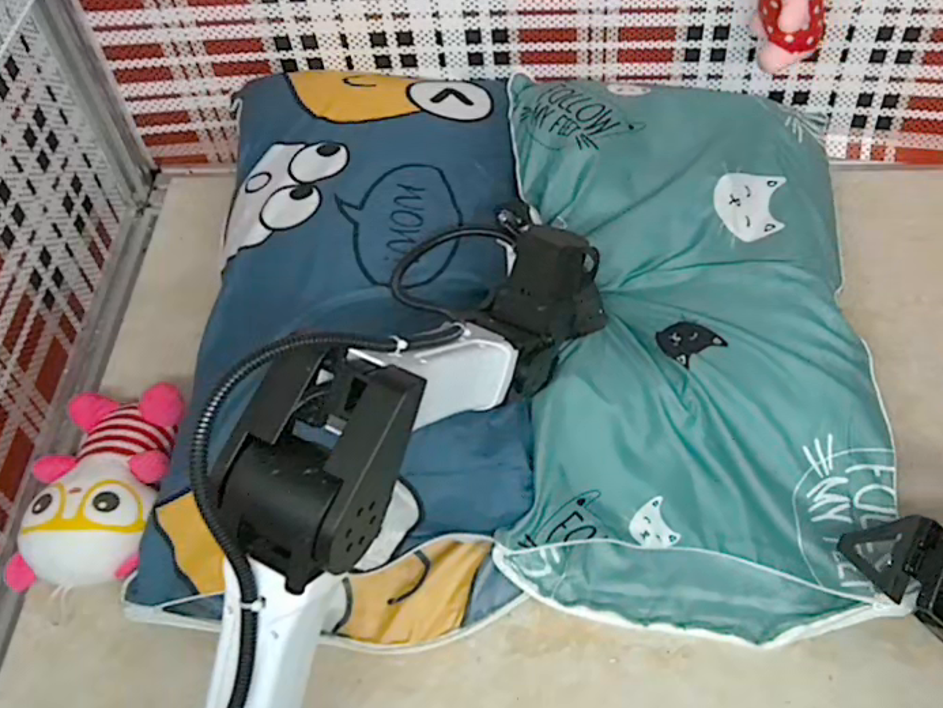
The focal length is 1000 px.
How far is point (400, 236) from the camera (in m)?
0.977
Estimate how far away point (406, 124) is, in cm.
109.8
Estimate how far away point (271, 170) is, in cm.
104.3
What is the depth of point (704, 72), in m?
1.205
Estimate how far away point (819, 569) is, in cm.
84.6
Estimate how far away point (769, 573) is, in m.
0.891
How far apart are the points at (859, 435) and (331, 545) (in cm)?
52.3
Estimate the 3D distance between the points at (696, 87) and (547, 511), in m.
0.572
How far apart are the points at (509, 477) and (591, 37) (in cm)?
53.4
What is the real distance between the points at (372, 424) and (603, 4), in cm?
67.5
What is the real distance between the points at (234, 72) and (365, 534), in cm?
74.8
